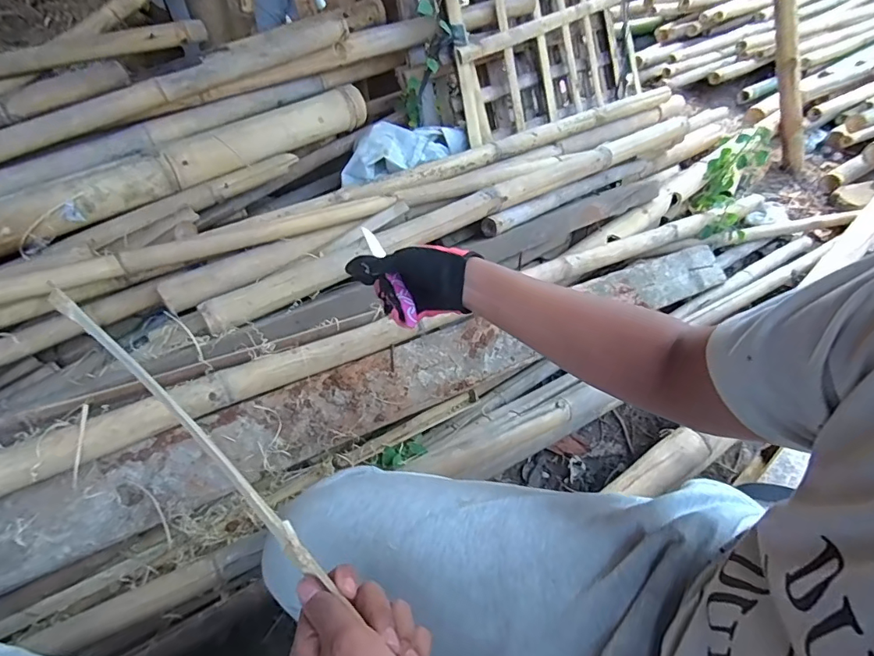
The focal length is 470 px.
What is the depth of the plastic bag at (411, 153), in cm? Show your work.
Edge pixels: (340, 178), (467, 136)
Physical span ≈ 31.5 cm
Apparent span = √((467 - 340)² + (178 - 136)²) = 134 px
Distance from the camera = focal length · physical span / apparent span = 470 · 31.5 / 134 = 110.5 cm
